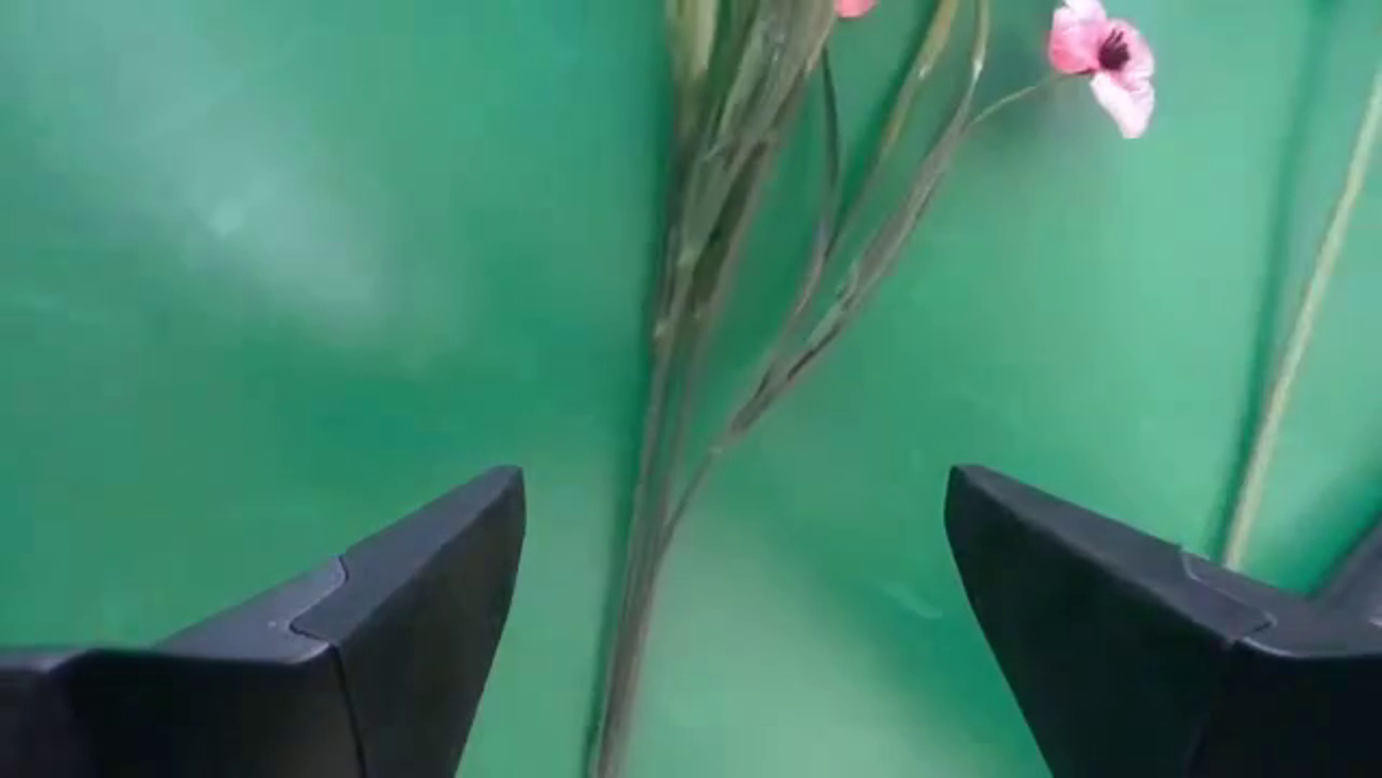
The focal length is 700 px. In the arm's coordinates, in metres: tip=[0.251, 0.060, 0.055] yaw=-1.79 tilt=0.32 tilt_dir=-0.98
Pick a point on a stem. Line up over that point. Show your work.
Stem: at (1331, 247)
Where the gripper would land: (670, 420)
Gap right in the picture ≈ 0.221 m
Gap up in the picture ≈ 0.046 m
Picture right, in the arm's axes = (cos(yaw), sin(yaw)) = (cos(-1.79), sin(-1.79)) = (-0.217, -0.976)
Picture up, in the arm's axes = (-sin(yaw), cos(yaw)) = (0.976, -0.217)
Move = gap right * picture right + gap up * picture up = 0.221 * (-0.217, -0.976) + 0.046 * (0.976, -0.217) = (-0.003, -0.226) m
Target = tip + move = (0.251, 0.060) + (-0.003, -0.226) = (0.248, -0.166) m
Distance to move = sqrt((-0.003)^2 + (-0.226)^2) = 0.226 m
Lined up before the move (within 0.02 m)? 0.226 >= 0.02, so no
